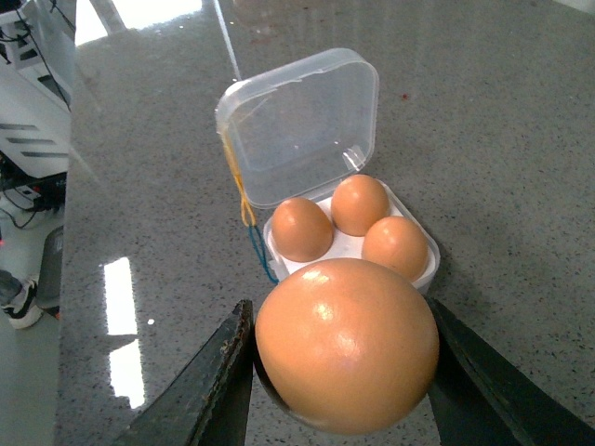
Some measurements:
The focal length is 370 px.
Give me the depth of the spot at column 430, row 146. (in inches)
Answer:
Roughly 13.9in.
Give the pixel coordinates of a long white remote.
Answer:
Can't see any long white remote.
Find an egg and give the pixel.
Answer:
column 345, row 344
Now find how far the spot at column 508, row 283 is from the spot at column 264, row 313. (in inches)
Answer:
Roughly 9.0in.
